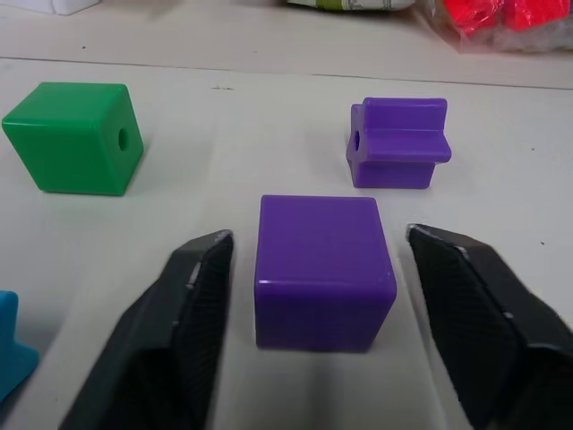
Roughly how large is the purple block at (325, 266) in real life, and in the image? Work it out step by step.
Physical size ≈ 4.0 cm
Endpoints: (324, 352), (327, 197)
Size in the image = √((327 - 324)² + (352 - 197)²) = 155 px
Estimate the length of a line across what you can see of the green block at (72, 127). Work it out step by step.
Physical size ≈ 4.0 cm
Endpoints: (72, 82), (72, 193)
Size in the image = 193 - 82 = 111 px
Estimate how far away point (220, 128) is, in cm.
16.6
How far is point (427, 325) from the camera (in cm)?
9.5
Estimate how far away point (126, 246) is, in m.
0.11
